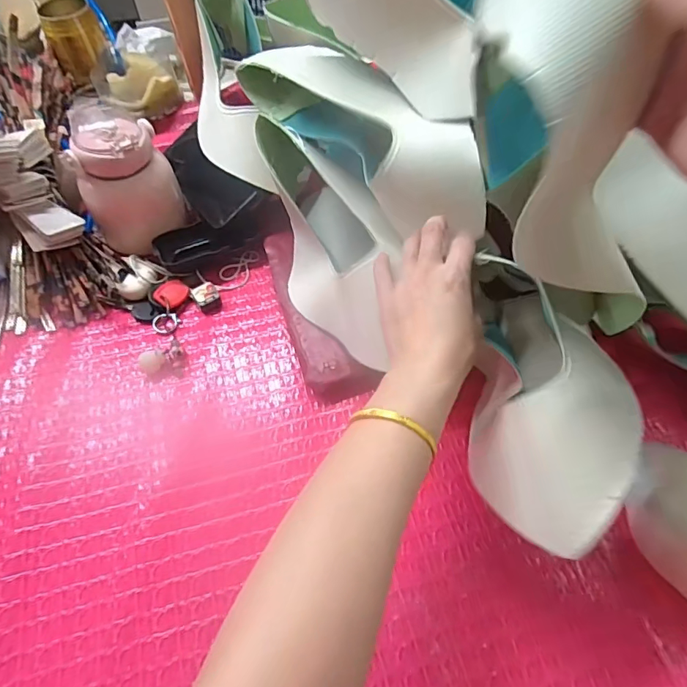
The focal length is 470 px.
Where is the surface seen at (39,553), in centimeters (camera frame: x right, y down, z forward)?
(-23.4, 16.2, 36.3)

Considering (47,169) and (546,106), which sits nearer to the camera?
(546,106)

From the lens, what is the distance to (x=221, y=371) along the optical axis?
44.7 cm

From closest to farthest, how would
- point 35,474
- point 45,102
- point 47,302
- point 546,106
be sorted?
point 546,106 → point 35,474 → point 47,302 → point 45,102

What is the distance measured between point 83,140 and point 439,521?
45.5 centimetres

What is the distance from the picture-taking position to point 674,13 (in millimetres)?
187

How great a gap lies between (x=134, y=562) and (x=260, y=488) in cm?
10.7

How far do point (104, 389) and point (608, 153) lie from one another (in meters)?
0.432

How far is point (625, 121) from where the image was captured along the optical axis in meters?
0.233

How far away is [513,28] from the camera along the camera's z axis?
20.3cm

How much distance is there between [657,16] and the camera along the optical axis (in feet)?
0.631

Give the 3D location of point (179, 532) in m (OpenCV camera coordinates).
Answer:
(-0.130, 0.149, 0.372)

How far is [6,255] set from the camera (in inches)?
19.01

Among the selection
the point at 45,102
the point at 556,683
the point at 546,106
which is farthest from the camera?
the point at 45,102

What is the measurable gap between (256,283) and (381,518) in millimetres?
343

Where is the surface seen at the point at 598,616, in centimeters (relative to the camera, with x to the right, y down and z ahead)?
(18.4, 19.6, 34.0)

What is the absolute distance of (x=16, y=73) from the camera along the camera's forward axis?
1.623 feet

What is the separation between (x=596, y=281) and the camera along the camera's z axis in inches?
10.70

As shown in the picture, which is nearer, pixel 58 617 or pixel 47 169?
pixel 58 617

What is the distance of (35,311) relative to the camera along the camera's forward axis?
47.2 centimetres

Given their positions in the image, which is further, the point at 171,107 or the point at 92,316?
the point at 171,107

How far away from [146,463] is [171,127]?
0.415 metres

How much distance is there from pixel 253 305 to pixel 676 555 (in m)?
0.413
